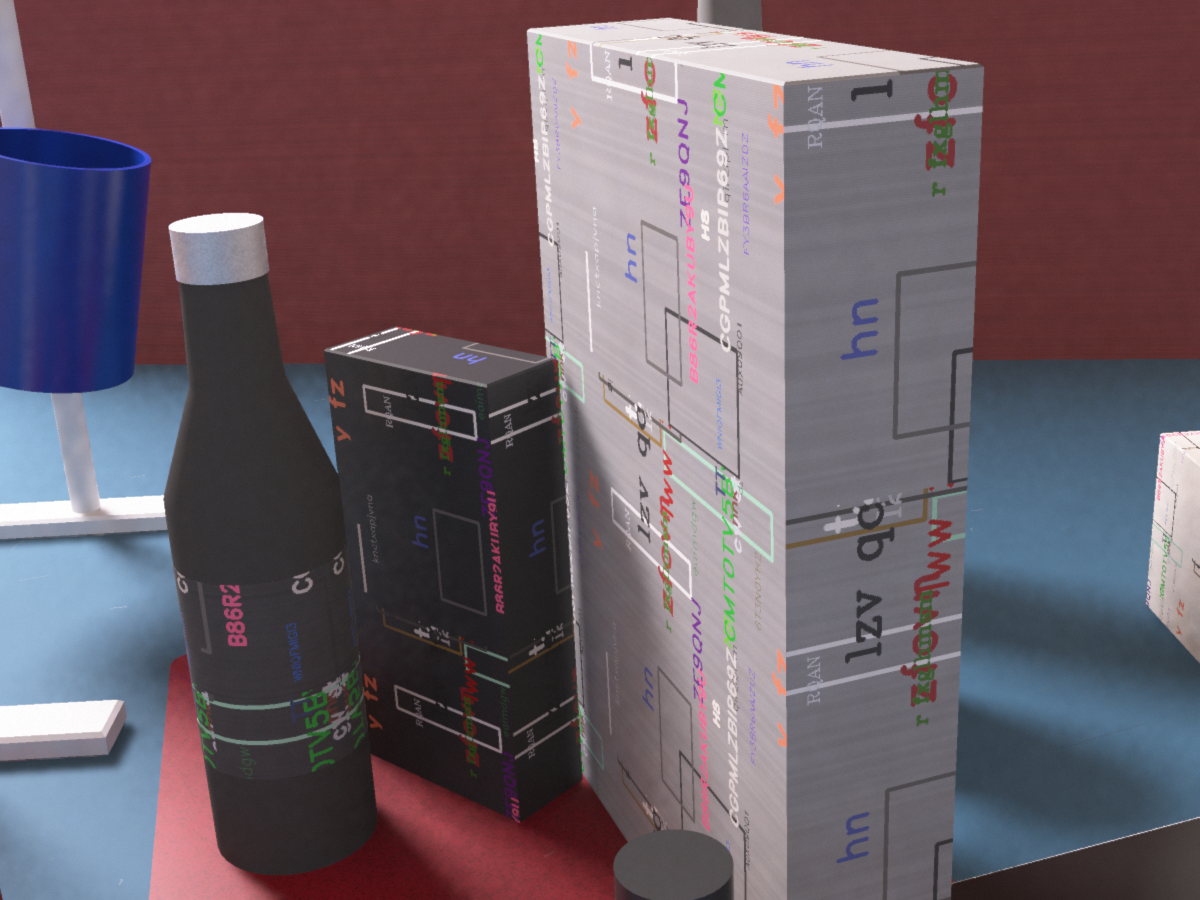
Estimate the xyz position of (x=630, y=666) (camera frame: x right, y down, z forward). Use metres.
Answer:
(0.010, 0.074, 0.516)

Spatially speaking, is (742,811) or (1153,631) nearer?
(742,811)

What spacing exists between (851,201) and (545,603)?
242mm

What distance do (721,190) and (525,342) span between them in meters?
0.76

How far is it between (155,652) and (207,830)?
0.17 meters

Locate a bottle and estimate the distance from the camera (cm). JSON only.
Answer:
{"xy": [262, 575], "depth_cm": 50.4}

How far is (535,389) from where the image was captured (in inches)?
20.75

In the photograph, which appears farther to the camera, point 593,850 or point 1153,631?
point 1153,631

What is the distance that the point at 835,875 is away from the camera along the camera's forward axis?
16.51 inches

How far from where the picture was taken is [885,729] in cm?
40.9

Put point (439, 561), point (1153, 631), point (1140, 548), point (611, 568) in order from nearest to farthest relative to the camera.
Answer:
point (611, 568) < point (439, 561) < point (1153, 631) < point (1140, 548)

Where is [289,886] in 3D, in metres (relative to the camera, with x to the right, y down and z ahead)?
(-0.110, 0.155, 0.538)

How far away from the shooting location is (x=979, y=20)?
1011mm

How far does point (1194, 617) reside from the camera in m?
0.66

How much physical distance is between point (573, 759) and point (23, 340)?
0.34 m

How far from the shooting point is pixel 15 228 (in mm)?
697

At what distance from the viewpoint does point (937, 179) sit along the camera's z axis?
0.36m

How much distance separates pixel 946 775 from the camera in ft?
1.38
